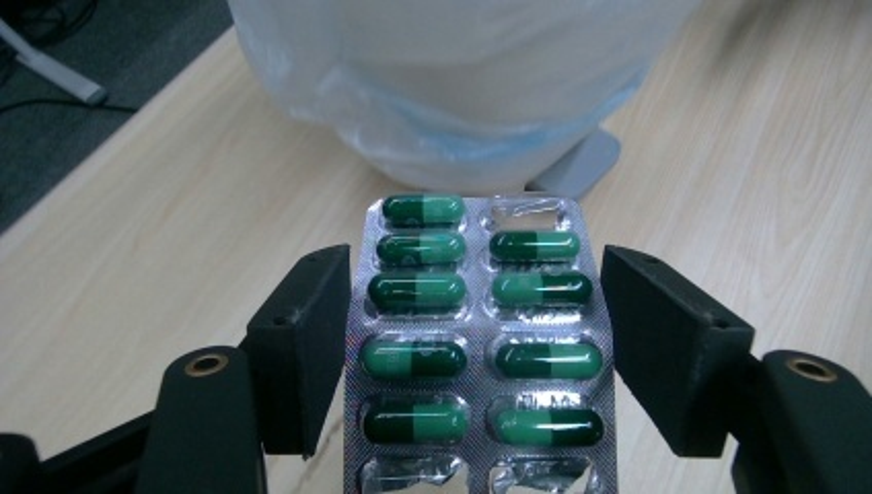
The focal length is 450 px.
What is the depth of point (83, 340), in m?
0.321
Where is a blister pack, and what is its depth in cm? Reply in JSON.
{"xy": [480, 363], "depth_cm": 8.3}
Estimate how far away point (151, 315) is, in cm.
32.3
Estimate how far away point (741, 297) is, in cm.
28.9
